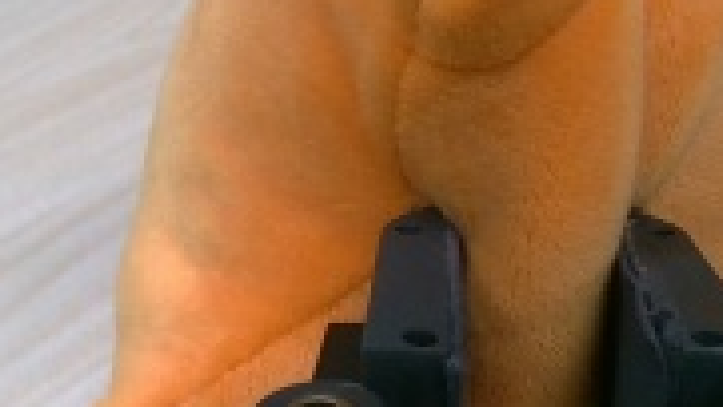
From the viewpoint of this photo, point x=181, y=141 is 4.4 in away.
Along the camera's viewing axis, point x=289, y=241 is 4.1 in out.
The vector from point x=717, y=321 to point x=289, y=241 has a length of 2.0 in.
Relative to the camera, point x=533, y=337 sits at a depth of 3.6 in.
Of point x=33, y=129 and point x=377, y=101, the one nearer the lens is point x=377, y=101.
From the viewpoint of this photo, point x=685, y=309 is 3.1 in away.
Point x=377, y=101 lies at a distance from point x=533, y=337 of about 1.2 in.
